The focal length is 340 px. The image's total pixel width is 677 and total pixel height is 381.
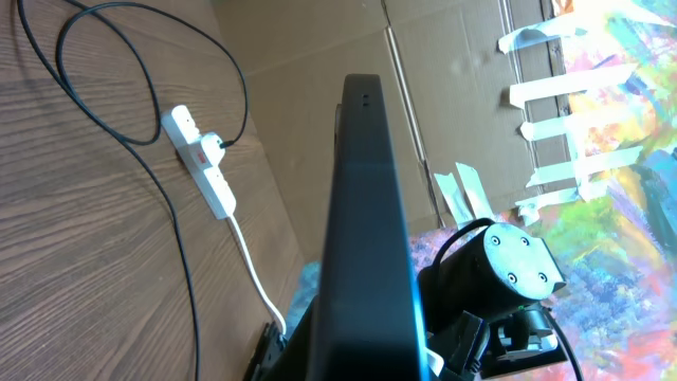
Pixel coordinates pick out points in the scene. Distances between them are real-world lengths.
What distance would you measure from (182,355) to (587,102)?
1.12m

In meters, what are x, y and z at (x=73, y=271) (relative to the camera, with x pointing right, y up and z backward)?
(-0.252, -0.076, -0.323)

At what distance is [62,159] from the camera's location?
346mm

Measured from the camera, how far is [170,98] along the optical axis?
587mm

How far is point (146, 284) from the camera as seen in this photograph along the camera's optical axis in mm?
409

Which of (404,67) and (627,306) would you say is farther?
(627,306)

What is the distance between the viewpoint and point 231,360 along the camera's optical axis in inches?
21.01

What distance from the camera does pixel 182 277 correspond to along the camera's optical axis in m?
0.48

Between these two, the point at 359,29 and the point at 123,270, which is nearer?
the point at 123,270

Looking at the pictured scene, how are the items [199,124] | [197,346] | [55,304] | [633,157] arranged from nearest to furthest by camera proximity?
[55,304]
[197,346]
[199,124]
[633,157]

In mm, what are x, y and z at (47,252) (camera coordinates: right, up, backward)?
(-261, -55, -304)

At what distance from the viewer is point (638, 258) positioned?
1.06 m

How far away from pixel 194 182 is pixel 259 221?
0.26m

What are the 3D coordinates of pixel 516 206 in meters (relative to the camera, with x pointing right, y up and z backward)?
(0.534, -0.047, -1.032)

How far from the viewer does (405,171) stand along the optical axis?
1.02 meters

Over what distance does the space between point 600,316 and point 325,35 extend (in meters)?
1.24

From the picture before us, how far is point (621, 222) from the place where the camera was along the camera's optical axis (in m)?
1.03

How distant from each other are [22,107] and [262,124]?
69.8 cm

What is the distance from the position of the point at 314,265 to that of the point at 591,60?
982mm

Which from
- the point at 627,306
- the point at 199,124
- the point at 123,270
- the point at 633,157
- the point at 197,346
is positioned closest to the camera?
the point at 123,270

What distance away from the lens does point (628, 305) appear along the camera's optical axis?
1098 millimetres

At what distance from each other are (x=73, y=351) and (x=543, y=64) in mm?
1113

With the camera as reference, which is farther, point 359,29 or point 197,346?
point 359,29
